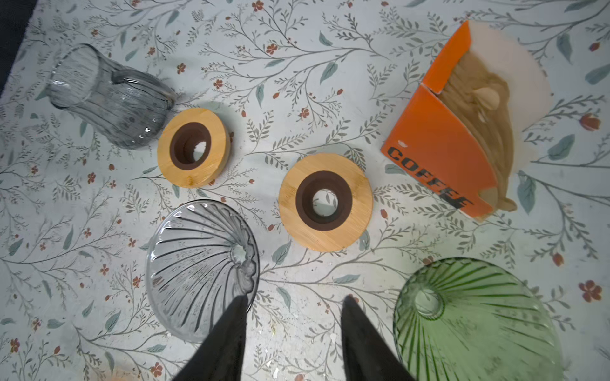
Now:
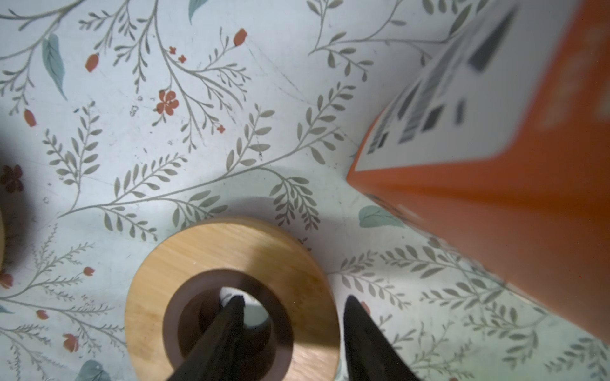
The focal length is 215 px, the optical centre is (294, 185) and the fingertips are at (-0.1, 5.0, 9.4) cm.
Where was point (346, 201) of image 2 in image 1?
[379, 160]
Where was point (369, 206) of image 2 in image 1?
[390, 164]
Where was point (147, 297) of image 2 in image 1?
[291, 180]
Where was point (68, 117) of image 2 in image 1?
[260, 115]
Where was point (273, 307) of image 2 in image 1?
[345, 188]
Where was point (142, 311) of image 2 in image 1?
[288, 185]
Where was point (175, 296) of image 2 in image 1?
[303, 181]
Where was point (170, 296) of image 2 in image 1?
[301, 180]
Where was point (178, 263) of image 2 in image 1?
[308, 167]
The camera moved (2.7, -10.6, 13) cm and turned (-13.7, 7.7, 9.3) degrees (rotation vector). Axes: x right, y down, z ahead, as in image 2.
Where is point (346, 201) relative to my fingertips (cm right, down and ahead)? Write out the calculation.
Match in image 1: (379, 160)
Lens distortion: small
With the camera's turn undone = (379, 160) rotated by (13.7, -7.7, -9.3) degrees = (342, 96)
Parallax in y = 96 - 201 = -105 px
Pixels from centre = 96 - 185 = -89 px
Depth = (focal length * move down - pixels from centre * move ahead) / parallax = (215 * (-10.6) - (-89) * 13) / (-105) = (-2279 - (-1157)) / (-105) = -1122 / (-105) = 10.7 cm
Right of the camera = (x - centre x) * depth / focal length = (346 - 294) * 10.7 / 215 = 2.6 cm
Down from the camera = (y - centre y) * depth / focal length = (201 - 185) * 10.7 / 215 = 0.8 cm
Offset = (right, down, depth) - fingertips = (2.6, 0.8, 10.7) - (-0.1, 5.0, 9.4) = (2.7, -4.2, 1.3) cm
Would closing now pinch that exact spot? no
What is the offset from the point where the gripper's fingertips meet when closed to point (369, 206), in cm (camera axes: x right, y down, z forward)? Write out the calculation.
Match in image 1: (390, 164)
Lens distortion: small
With the camera's turn undone = (390, 164) rotated by (13.7, -7.7, -9.3) degrees = (353, 99)
Parallax in y = 99 - 206 = -107 px
Pixels from centre = 99 - 185 = -86 px
Depth = (focal length * move down - pixels from centre * move ahead) / parallax = (215 * (-10.6) - (-86) * 13) / (-107) = (-2279 - (-1118)) / (-107) = -1161 / (-107) = 10.9 cm
Right of the camera = (x - centre x) * depth / focal length = (369 - 294) * 10.9 / 215 = 3.8 cm
Down from the camera = (y - centre y) * depth / focal length = (206 - 185) * 10.9 / 215 = 1.1 cm
Offset = (right, down, depth) - fingertips = (3.8, 1.1, 10.9) - (-0.1, 5.0, 9.4) = (3.9, -3.9, 1.5) cm
Would closing now pinch that exact spot? no
